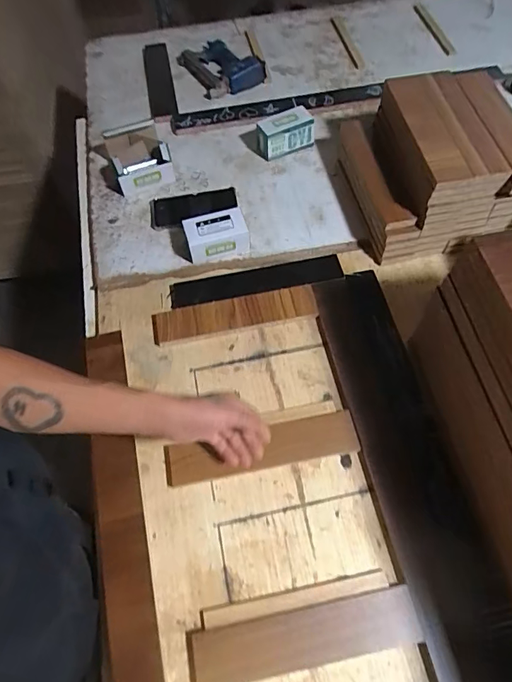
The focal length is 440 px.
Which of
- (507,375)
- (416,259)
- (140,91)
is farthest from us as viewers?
(140,91)

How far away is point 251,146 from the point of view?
93.6 centimetres

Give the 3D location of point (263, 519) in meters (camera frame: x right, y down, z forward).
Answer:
(0.011, 0.243, 0.602)

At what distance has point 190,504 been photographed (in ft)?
2.008

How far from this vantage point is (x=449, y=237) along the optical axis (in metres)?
0.790

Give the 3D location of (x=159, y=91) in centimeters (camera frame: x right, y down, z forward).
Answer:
(-21.9, -56.9, 100.7)

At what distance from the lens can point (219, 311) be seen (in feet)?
2.443

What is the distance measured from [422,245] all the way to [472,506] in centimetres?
43.6

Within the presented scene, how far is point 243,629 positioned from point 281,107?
93.9 cm

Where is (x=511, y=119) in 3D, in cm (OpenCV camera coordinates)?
(56.5, -49.1, 97.9)

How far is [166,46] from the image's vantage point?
107.4cm

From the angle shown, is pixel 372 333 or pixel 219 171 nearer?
pixel 372 333

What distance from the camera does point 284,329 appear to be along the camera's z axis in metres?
0.739

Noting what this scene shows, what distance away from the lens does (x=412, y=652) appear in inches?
20.77

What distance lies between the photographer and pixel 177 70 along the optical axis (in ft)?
3.475

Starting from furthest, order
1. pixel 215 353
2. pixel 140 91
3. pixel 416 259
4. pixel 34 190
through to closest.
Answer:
pixel 34 190 → pixel 140 91 → pixel 416 259 → pixel 215 353

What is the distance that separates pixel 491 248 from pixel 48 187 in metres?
1.339

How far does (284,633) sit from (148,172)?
805 mm

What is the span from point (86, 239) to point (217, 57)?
0.537m

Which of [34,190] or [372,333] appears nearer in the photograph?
[372,333]

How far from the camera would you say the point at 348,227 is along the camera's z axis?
86.1 centimetres

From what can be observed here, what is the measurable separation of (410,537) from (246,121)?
857 mm

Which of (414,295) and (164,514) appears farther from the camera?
(414,295)
